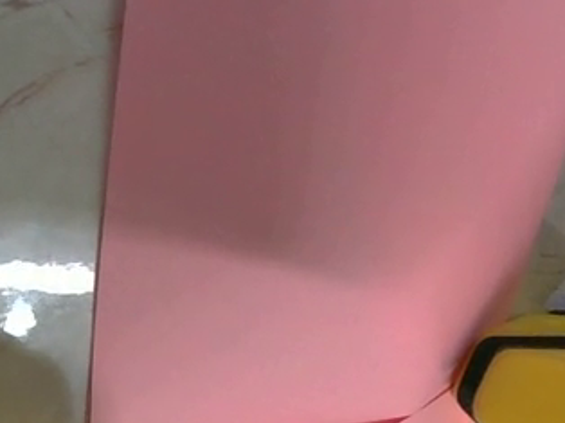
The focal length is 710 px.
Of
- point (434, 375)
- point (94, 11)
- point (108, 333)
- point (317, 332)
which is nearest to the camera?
point (94, 11)

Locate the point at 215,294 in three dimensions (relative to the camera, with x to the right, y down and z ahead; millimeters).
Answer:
(-10, 12, 101)

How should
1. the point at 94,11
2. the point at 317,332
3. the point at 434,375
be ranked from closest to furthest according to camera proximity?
the point at 94,11, the point at 317,332, the point at 434,375

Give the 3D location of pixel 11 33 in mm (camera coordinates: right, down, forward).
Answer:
(-26, -17, 69)

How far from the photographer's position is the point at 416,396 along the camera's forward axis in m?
0.149

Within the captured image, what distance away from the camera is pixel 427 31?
103mm

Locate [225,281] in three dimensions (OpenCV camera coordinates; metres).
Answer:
(-0.008, 0.010, 0.101)

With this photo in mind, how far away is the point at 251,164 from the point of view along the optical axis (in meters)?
0.094

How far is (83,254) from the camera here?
0.085m

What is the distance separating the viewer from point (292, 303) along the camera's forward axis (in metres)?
0.112

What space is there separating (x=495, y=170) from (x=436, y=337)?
0.120ft

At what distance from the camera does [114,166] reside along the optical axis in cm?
8.3

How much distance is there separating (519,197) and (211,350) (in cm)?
7.0

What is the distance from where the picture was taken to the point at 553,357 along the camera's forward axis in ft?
0.420

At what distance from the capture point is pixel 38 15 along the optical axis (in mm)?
70

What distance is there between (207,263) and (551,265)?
99mm

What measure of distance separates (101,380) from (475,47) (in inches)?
2.95

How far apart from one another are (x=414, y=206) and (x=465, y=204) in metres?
0.014

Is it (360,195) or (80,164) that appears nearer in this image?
(80,164)

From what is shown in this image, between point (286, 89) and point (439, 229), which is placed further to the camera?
point (439, 229)

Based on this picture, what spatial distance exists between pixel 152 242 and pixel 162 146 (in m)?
0.013

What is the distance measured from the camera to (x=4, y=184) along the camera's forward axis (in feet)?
0.247
